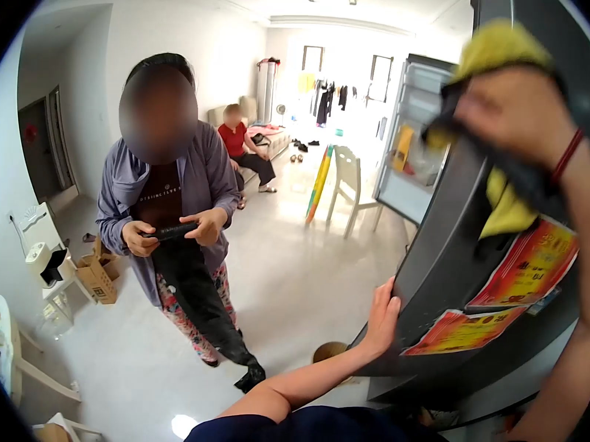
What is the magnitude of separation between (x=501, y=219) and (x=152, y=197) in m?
0.779

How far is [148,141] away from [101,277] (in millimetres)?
1646

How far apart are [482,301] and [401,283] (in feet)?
0.546

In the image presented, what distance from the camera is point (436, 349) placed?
0.404 meters

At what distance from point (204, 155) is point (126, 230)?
0.344 metres

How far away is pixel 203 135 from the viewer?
64.2 cm

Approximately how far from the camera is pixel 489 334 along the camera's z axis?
1.189 ft

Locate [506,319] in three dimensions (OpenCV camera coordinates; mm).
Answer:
(491, 232, 315)

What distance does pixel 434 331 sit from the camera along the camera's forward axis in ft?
1.150

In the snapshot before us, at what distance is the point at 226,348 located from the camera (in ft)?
3.033

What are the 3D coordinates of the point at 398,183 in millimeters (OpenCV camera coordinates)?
(605, -221, 1226)

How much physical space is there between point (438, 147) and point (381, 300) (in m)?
0.285

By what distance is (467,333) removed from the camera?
0.358 meters

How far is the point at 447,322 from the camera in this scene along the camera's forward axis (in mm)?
328

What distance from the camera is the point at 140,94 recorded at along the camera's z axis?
377 mm

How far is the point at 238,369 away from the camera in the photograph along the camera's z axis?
1201 millimetres

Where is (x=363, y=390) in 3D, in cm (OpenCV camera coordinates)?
(44.0, 112.8, 114.2)
